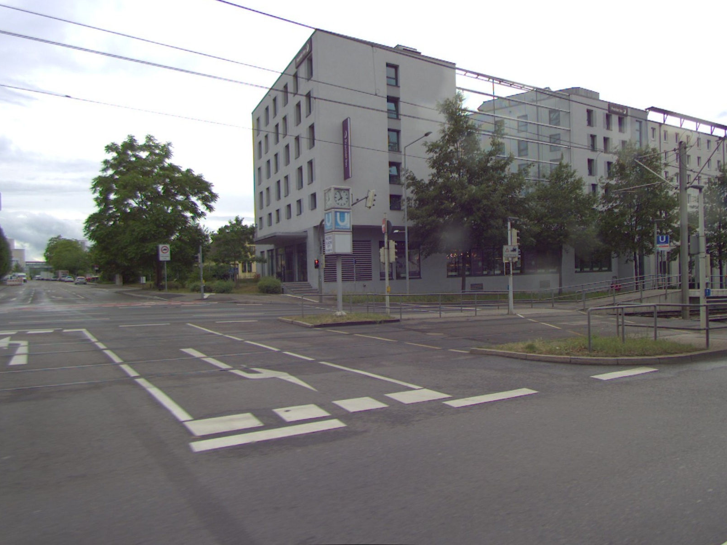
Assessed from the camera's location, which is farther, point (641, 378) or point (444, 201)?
point (444, 201)

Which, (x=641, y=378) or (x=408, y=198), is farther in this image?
(x=408, y=198)

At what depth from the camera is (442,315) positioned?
1717 centimetres

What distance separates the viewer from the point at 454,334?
1187 cm

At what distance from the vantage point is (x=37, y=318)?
16312 mm

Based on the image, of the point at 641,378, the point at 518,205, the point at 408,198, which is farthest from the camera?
the point at 408,198

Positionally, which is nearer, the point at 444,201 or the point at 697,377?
the point at 697,377

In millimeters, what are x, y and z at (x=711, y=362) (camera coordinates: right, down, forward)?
(5999, 1491, 7666)

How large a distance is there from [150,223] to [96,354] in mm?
33330

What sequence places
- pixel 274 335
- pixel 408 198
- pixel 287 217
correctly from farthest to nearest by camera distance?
pixel 287 217
pixel 408 198
pixel 274 335

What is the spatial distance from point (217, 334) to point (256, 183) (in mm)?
43850

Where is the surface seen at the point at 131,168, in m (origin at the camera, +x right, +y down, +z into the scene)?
(-20.99, -9.03, 40.56)

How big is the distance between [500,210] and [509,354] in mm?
27392

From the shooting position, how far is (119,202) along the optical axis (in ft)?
127

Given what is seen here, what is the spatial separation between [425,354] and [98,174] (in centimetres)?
4325

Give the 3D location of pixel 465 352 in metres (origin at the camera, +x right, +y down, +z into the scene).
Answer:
(2.06, 1.54, 8.99)

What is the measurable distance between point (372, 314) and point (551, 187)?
33132 millimetres

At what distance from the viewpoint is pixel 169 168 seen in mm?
43246

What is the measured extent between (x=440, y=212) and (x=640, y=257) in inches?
1423

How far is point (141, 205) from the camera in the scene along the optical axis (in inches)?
1813

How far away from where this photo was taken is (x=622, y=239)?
1969 inches

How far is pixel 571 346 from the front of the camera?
28.3 feet

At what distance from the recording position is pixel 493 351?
8.92 metres
